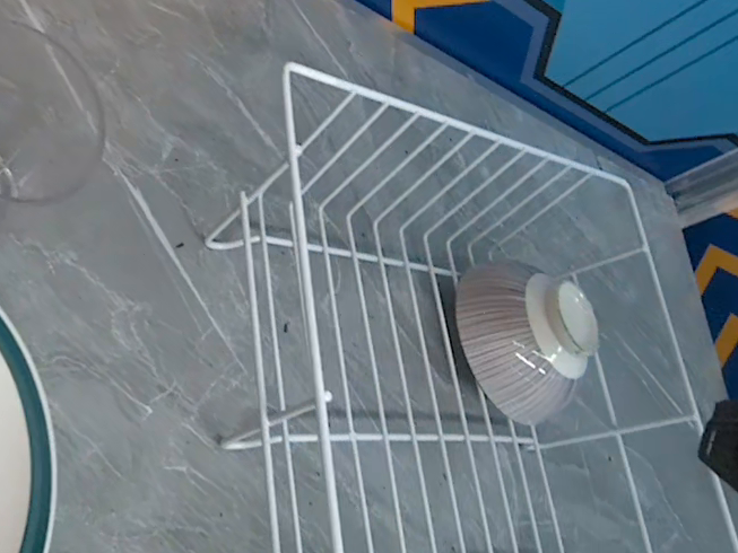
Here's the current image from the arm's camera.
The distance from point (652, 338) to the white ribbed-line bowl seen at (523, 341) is 12 inches.
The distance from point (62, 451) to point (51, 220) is 5 inches.
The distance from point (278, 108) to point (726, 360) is 26 inches.
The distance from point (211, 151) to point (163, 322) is 5 inches.
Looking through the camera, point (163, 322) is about 16 inches away.
